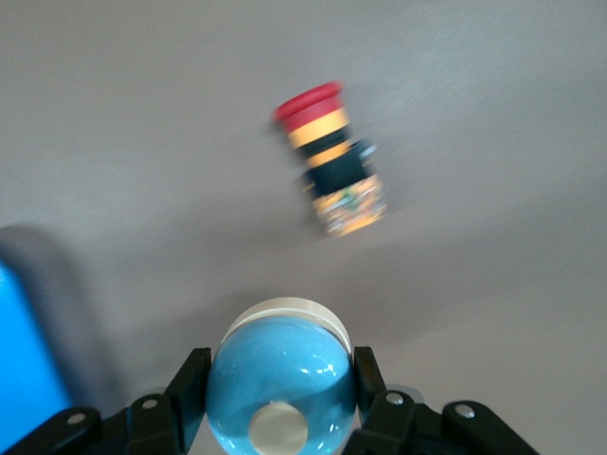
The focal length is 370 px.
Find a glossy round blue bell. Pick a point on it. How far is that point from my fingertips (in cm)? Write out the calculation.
Where the fingertips would meet: at (281, 362), depth ~ 16.4 cm
Glossy round blue bell: at (281, 397), depth ~ 12.2 cm
Ahead = object depth - fingertip depth = 12.2 - 16.4 = -4.2 cm
Right of the fingertips ~ 0.3 cm
Down from the fingertips ~ -0.3 cm
Distance = sqrt(ahead**2 + right**2 + down**2) = sqrt((-4.2)**2 + 0.3**2 + (-0.3)**2) = 4.2 cm
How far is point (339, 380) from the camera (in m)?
0.129
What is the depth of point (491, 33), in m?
0.206
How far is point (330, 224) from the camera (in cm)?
20.1
